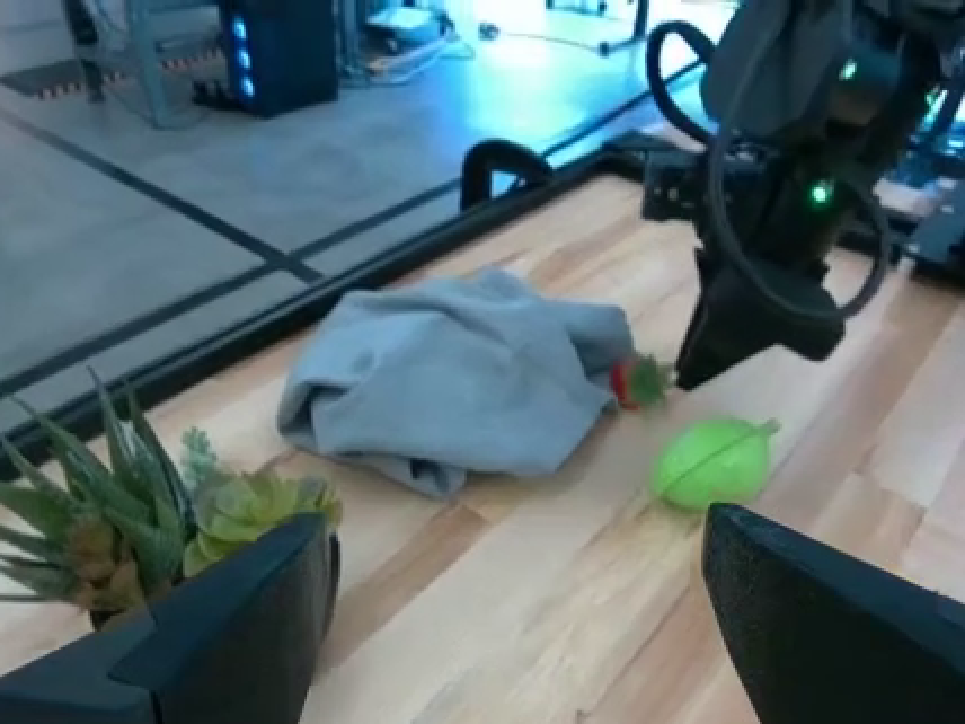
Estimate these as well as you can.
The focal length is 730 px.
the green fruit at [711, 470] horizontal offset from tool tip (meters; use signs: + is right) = 0.131
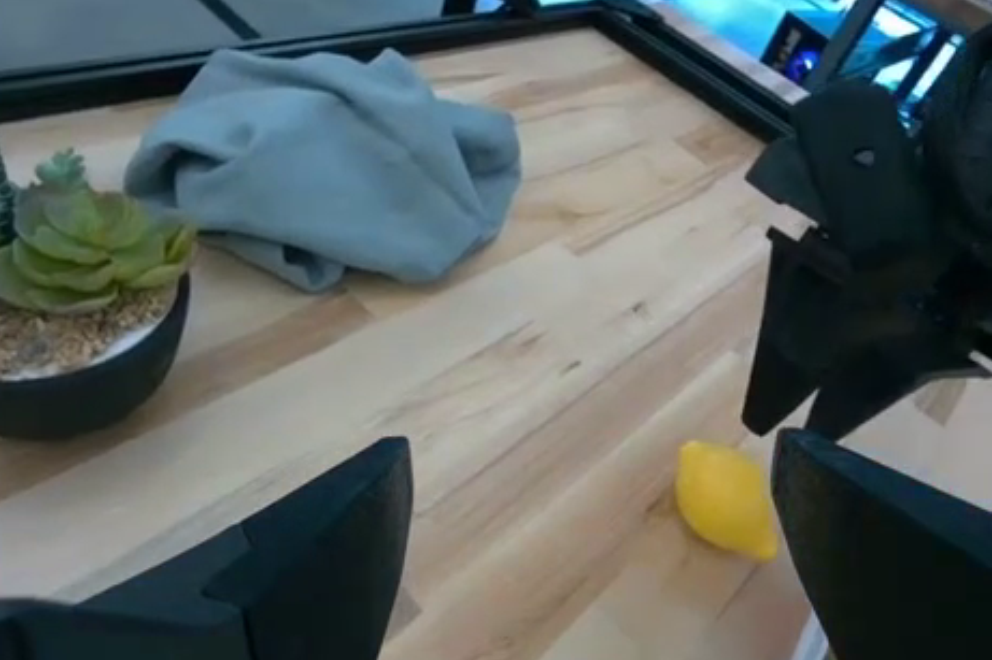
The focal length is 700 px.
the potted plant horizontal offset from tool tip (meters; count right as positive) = -0.185
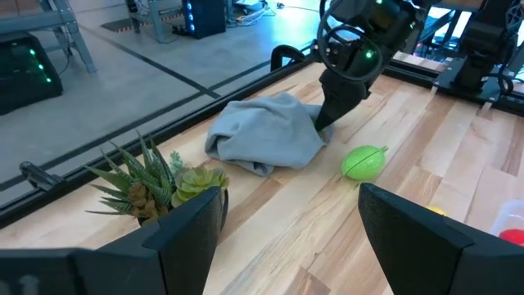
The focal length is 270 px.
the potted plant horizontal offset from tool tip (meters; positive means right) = -0.123
